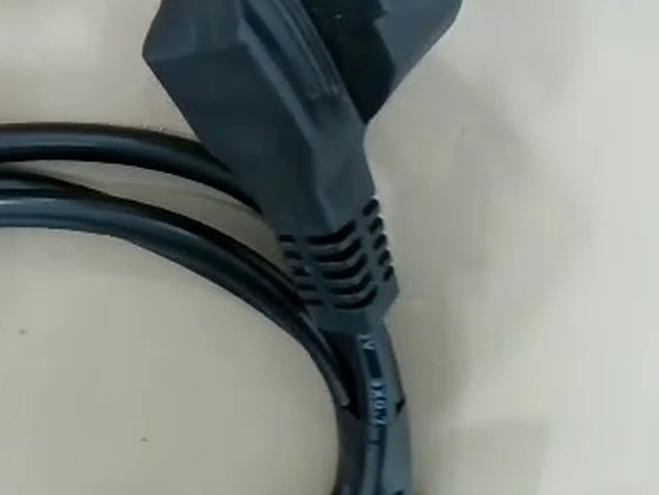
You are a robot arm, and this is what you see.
range to point (332, 484): 5.6 in
nearest pick (point (565, 445), point (607, 6)): point (607, 6)
camera range to point (184, 320): 5.0 in
camera range to point (365, 397): 4.9 in
lens-to-point (326, 405) distance: 5.4 in
point (565, 445) to point (428, 424) straight line: 1.4 in
point (428, 424) depth estimate: 5.6 in
